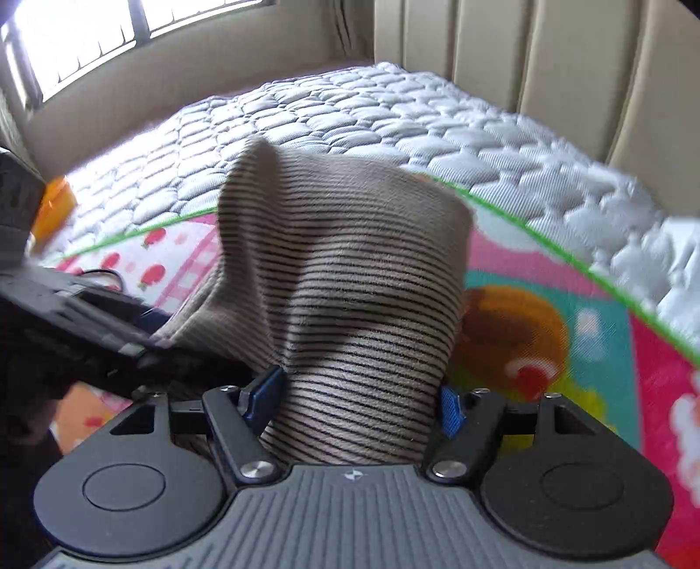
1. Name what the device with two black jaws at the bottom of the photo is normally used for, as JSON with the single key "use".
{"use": "gripping and holding objects"}
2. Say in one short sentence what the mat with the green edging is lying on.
The mat is lying on a white quilted surface that looks like a mattress.
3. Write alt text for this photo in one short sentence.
A robotic gripper holds a bundle of striped fabric above a colourful mat on a bed-like surface.
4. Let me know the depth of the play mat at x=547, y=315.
about 20.1 cm
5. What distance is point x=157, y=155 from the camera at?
about 47.7 cm
